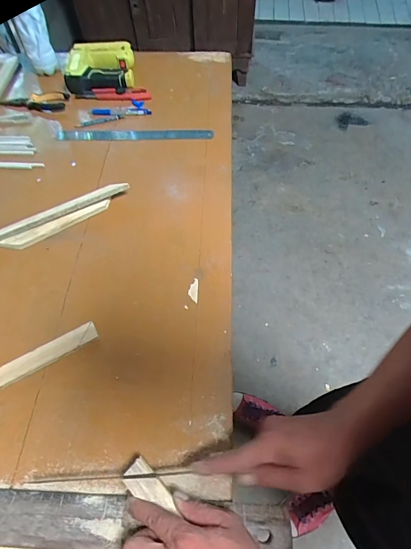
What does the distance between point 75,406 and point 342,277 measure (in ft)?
4.16

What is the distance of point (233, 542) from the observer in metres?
0.32

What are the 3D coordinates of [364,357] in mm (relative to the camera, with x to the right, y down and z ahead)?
(586, 305, 1283)

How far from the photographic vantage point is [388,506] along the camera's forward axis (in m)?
0.51

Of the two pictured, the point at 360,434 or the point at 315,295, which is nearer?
the point at 360,434

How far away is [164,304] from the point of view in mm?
520

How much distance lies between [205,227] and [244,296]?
84.0 centimetres

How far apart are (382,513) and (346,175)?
1.53 meters

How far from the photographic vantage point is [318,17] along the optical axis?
7.651ft

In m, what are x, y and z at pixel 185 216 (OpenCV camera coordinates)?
(-0.036, -0.103, 0.617)

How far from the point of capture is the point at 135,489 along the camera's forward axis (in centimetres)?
37.1

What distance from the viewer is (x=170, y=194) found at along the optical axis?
63.6cm

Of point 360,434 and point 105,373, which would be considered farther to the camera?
point 105,373

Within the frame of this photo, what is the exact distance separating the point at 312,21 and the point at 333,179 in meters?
1.40

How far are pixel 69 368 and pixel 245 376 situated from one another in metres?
0.86

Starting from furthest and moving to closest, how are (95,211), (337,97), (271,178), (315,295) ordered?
1. (337,97)
2. (271,178)
3. (315,295)
4. (95,211)

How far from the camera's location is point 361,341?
1314 mm

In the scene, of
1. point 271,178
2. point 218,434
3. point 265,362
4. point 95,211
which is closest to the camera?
point 218,434

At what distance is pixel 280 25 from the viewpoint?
233.6 centimetres

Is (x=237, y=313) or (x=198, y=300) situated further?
(x=237, y=313)

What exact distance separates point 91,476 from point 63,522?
4.8cm

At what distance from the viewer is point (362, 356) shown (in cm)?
128.4

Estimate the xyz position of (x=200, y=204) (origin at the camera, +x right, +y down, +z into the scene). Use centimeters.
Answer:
(-0.9, -12.5, 62.8)
